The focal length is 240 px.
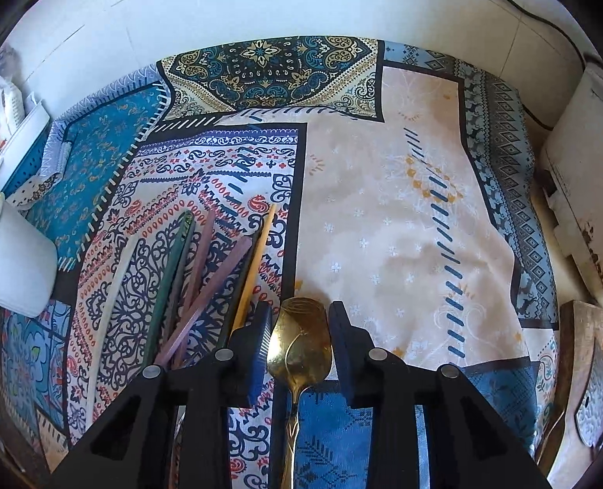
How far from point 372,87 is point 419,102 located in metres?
0.052

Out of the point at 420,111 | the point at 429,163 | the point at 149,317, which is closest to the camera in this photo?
the point at 149,317

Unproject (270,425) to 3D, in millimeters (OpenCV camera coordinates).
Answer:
(-16, 94, 98)

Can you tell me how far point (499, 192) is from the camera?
6.70 inches

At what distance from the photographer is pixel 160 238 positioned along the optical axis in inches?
5.79

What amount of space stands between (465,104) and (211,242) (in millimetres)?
277

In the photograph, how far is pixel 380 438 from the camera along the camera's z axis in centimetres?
4.2

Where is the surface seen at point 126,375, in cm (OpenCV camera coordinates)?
(-11.0, 8.2, 10.4)

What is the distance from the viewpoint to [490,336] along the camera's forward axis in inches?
4.42

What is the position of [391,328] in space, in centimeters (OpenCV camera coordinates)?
(5.0, 4.6, 12.1)

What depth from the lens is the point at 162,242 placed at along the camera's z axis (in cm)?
14.6

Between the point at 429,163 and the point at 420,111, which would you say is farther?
the point at 420,111

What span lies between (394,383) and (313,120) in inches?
7.88

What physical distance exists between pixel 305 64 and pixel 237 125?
0.323 ft

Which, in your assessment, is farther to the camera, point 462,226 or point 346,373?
point 462,226

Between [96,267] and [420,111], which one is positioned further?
[420,111]

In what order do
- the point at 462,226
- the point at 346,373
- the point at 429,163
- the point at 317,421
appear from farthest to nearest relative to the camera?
the point at 429,163 → the point at 462,226 → the point at 317,421 → the point at 346,373

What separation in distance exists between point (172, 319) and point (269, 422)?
8.0 cm

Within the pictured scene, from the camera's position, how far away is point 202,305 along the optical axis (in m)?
0.118

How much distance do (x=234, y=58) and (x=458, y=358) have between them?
1.047 ft

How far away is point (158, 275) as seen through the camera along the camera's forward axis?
13.6cm

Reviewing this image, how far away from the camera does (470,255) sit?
0.138 meters

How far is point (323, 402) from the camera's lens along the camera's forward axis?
10.5cm
